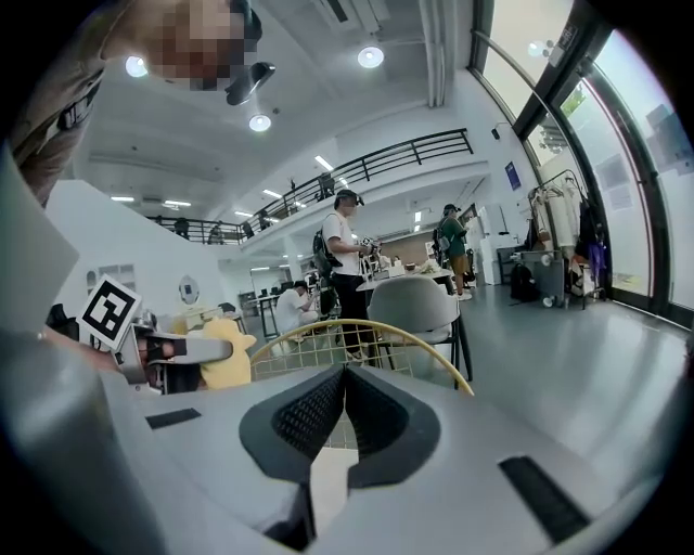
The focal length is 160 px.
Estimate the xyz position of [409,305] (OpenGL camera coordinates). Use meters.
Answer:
(0.262, -0.108, -0.658)

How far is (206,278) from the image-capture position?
3058 mm

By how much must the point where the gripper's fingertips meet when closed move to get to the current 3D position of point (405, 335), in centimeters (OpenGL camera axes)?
(14.0, -7.6, -24.7)

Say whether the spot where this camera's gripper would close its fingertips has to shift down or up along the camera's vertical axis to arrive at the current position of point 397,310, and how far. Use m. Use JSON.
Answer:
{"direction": "down", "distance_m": 0.083}

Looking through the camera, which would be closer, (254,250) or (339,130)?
(339,130)

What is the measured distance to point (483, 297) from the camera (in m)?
2.398

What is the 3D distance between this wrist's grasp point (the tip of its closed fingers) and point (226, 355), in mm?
160

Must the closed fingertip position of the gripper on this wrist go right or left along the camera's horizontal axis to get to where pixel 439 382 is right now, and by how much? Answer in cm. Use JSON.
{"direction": "right", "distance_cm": 65.3}

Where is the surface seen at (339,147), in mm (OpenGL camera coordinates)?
(-215, 3812, -3950)

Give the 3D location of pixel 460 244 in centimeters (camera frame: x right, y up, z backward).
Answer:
(181.2, 56.5, -227.8)

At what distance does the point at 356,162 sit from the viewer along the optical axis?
3.645m

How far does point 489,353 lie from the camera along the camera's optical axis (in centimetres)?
101.5

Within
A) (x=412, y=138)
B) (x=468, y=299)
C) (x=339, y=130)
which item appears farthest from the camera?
(x=339, y=130)

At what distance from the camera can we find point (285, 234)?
445.8 cm

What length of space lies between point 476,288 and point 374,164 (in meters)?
3.880

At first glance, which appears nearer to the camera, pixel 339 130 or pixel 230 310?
pixel 230 310

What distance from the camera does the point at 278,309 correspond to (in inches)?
87.04

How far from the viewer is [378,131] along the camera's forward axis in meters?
3.466

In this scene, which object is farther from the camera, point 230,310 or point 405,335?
point 230,310

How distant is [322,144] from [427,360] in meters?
5.863

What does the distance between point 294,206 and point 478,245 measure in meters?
5.245

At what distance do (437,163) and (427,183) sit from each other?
522 millimetres

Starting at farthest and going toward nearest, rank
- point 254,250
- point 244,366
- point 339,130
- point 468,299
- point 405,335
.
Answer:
point 254,250 → point 339,130 → point 468,299 → point 405,335 → point 244,366

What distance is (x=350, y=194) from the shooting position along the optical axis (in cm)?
160.1

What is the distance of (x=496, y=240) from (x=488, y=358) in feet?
9.808

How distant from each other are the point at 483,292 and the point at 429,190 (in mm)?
2698

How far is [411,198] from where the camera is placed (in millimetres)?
4017
